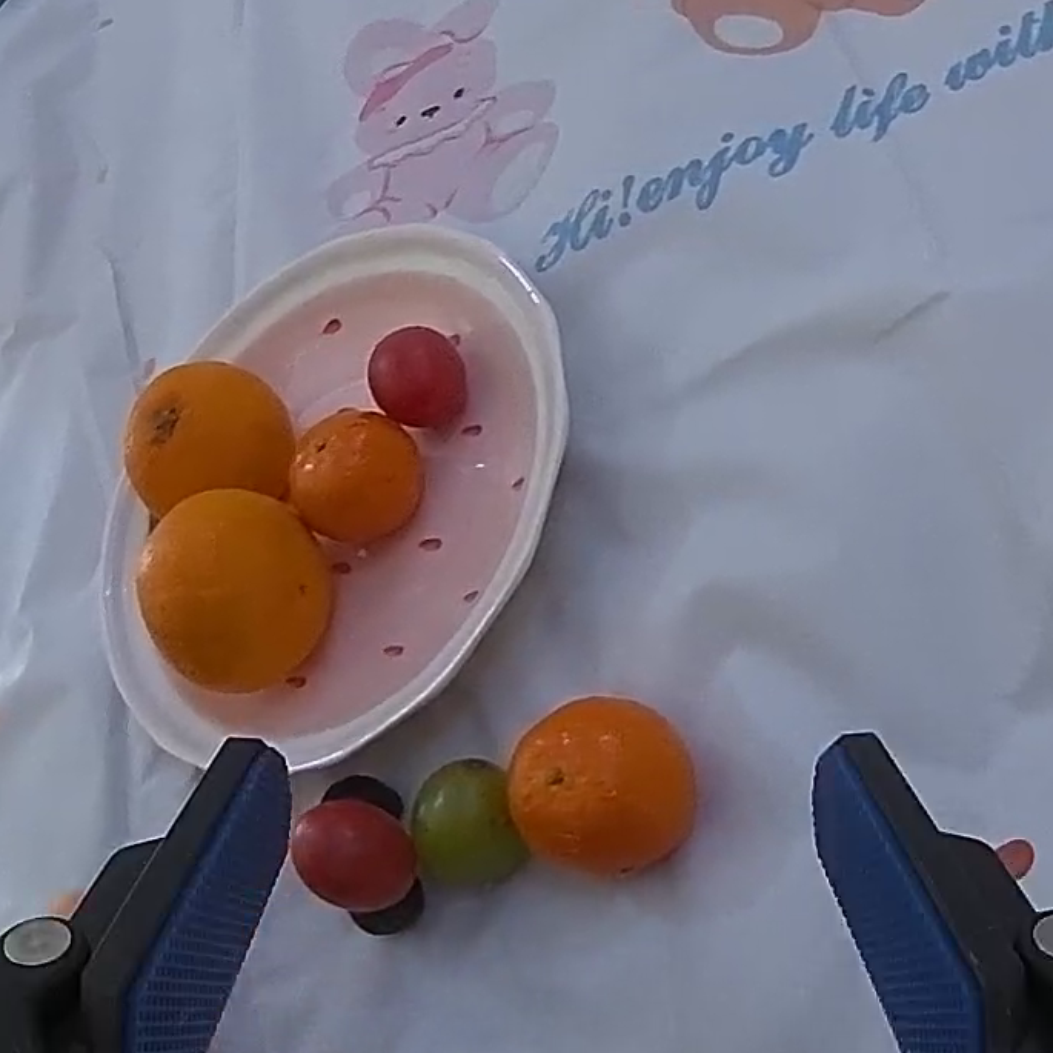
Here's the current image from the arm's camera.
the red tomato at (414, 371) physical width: 3cm
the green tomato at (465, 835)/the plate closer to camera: the green tomato
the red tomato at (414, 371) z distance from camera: 30cm
